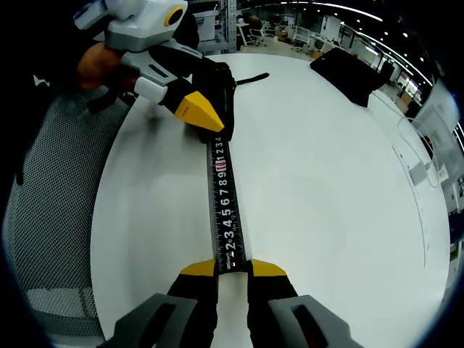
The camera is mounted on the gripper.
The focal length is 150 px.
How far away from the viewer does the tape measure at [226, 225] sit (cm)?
About 11.7cm.
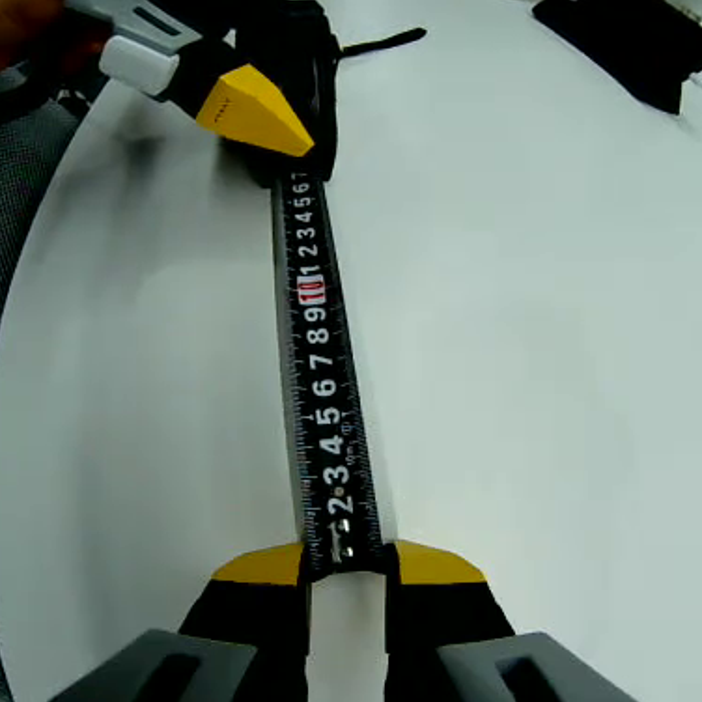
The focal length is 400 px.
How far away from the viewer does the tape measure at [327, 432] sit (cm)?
About 12.0cm.
